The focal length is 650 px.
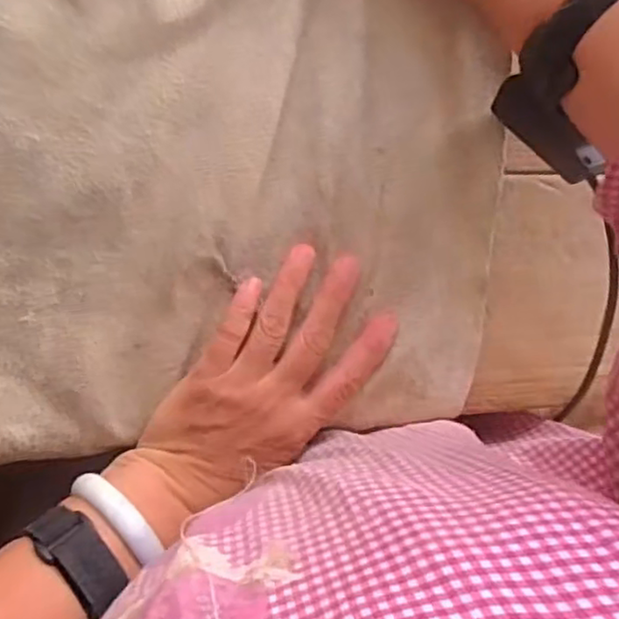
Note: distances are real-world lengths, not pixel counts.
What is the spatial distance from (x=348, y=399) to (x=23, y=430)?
18.5cm

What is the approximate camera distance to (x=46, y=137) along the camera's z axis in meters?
0.330

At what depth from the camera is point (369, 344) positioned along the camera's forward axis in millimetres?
394

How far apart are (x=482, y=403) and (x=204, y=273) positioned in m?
0.198

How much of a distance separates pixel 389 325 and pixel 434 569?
195mm

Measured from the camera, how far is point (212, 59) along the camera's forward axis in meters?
0.351

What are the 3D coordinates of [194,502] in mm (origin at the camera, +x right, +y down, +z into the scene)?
(-64, 100, 353)

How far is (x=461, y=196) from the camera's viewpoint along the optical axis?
1.325 ft

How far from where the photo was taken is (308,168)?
14.76 inches

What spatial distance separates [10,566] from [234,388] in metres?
0.137

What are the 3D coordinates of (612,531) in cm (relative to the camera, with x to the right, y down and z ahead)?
(9.1, 6.6, 22.3)

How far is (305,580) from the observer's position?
0.239 metres

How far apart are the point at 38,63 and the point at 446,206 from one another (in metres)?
0.250

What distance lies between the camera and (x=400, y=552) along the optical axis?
23.1 centimetres

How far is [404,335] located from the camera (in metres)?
0.405

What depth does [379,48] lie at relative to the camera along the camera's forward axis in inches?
15.11

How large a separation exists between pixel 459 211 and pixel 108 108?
0.710 ft

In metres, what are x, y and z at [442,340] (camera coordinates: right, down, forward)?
(0.078, 0.016, 0.418)
